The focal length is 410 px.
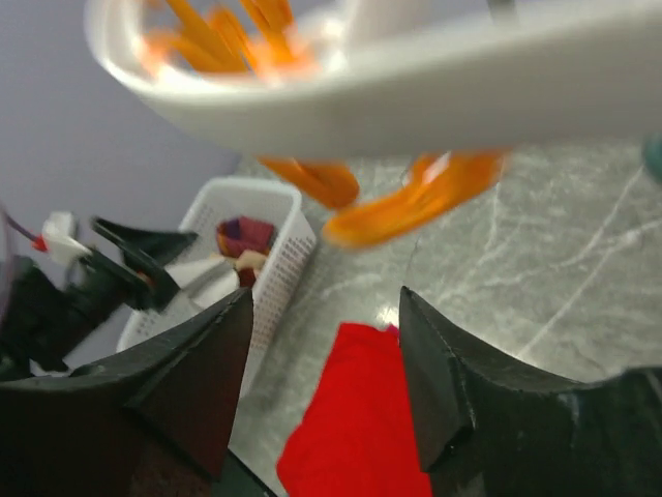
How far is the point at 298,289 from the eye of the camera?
2.112 feet

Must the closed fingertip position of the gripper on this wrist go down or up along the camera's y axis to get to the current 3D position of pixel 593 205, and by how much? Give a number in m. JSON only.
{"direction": "up", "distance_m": 0.064}

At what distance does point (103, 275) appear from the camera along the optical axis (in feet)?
1.582

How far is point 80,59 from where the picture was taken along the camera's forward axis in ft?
2.293

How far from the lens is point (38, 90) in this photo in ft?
2.180

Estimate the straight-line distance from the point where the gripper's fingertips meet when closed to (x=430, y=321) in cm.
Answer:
5.1

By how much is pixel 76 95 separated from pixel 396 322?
669mm

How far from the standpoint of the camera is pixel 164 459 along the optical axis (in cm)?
7.5

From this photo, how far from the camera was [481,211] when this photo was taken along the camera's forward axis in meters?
0.528

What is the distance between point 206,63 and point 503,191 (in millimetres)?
445

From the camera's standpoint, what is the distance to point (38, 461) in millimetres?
49

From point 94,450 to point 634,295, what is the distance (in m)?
0.469

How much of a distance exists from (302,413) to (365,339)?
14.9 centimetres

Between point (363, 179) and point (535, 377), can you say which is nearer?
point (535, 377)

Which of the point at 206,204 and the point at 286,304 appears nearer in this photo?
the point at 286,304

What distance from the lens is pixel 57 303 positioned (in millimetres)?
427

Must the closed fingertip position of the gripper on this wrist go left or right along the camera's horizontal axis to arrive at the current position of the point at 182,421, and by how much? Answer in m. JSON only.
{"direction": "left", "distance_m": 0.027}

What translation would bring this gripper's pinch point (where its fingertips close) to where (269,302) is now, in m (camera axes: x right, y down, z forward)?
(-0.094, 0.063, 0.434)

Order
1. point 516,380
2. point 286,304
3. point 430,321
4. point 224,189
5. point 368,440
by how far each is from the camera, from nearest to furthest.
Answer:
point 516,380, point 430,321, point 368,440, point 286,304, point 224,189

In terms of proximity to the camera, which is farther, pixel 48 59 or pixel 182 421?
pixel 48 59

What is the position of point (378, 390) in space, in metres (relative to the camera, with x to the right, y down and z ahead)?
(0.044, 0.162, 0.453)

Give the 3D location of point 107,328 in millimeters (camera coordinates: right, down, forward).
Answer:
(-474, 169, 824)

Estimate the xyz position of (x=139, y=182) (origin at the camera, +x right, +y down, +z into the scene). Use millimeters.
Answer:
(-400, -127, 809)

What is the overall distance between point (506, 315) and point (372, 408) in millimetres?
182

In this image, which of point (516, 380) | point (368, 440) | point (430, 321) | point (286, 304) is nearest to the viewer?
point (516, 380)

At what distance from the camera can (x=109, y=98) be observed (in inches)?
29.22

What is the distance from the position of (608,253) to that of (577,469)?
1.515 ft
